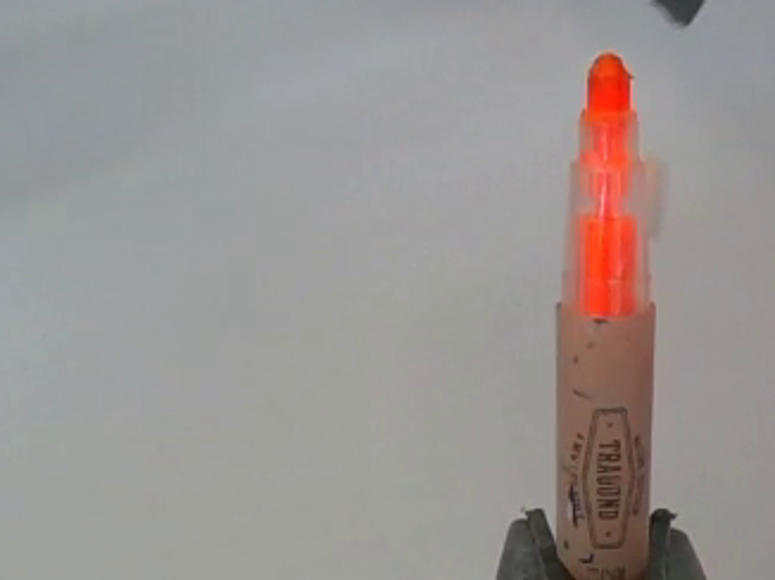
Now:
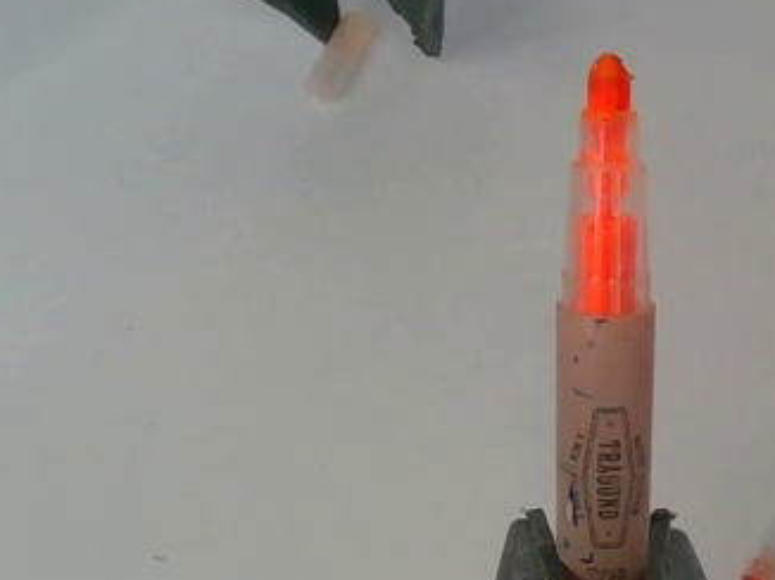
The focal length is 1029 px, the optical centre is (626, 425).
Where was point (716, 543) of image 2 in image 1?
out of view
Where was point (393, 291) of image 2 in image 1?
[426, 443]
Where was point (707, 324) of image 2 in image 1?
[730, 517]
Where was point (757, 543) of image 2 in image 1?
out of view
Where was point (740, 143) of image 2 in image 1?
out of view
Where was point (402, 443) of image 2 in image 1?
out of view
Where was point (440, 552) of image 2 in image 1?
out of view
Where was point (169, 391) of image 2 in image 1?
[190, 516]
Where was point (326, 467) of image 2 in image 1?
out of view
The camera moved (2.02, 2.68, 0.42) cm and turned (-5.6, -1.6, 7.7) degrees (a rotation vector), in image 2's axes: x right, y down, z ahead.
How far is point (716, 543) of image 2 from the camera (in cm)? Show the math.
Match in image 1: out of view, so can't triangulate
Estimated depth: about 33.1 cm
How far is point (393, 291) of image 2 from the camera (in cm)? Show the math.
Match in image 1: (426, 443)
Lens distortion: small
Corrected for the turn = (426, 443) rotated by (5.6, 1.6, -7.7) degrees = (453, 367)
Parallax in y = 367 - 291 = 76 px
Pixels from centre = 367 - 425 = -58 px
Depth = (focal length * move down - pixels from centre * move ahead) / parallax = (1029 * 2.68 - (-58) * 0.42) / 76 = (2757.72 - (-24.36)) / 76 = 2782.08 / 76 = 36.6 cm
